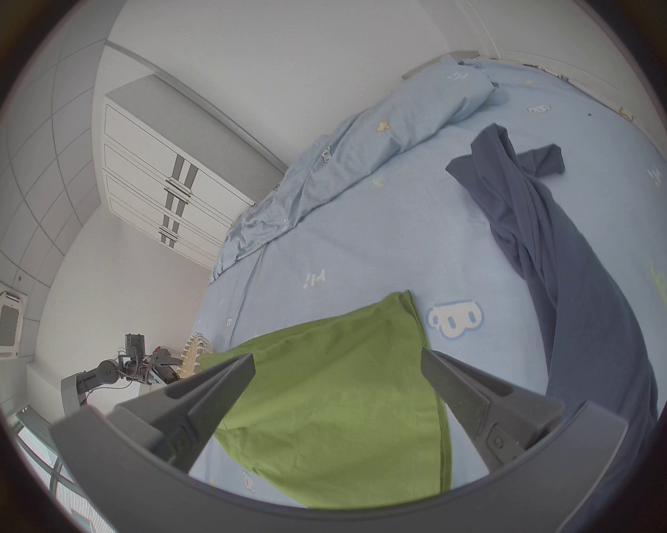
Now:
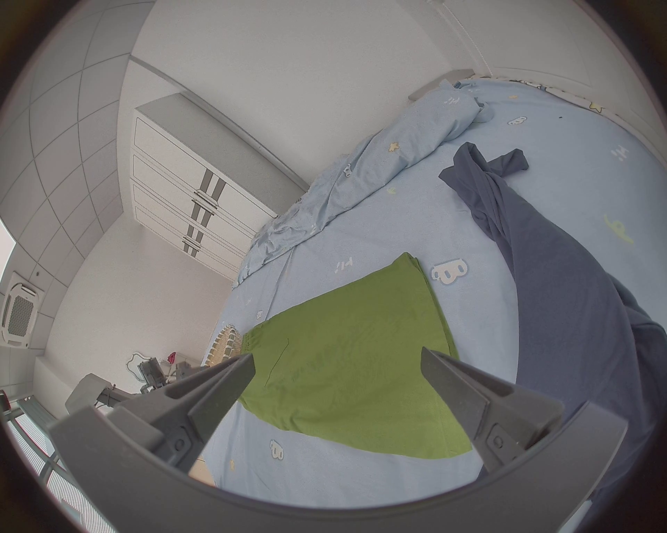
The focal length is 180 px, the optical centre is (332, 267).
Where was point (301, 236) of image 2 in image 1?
[273, 232]
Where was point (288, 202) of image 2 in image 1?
[266, 189]
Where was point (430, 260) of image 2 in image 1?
[428, 297]
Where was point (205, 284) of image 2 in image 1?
[185, 275]
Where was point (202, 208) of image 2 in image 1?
[176, 197]
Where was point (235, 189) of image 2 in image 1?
[207, 175]
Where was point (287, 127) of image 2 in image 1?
[266, 106]
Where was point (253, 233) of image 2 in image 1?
[230, 222]
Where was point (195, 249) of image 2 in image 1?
[172, 239]
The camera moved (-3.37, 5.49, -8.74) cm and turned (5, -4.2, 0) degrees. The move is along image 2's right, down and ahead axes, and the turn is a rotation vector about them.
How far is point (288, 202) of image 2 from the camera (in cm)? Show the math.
Match in image 1: (266, 189)
Lens distortion: too large to triangulate
Depth ≈ 145.6 cm
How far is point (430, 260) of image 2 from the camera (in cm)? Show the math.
Match in image 1: (428, 297)
Lens distortion: too large to triangulate
Depth ≈ 25.1 cm
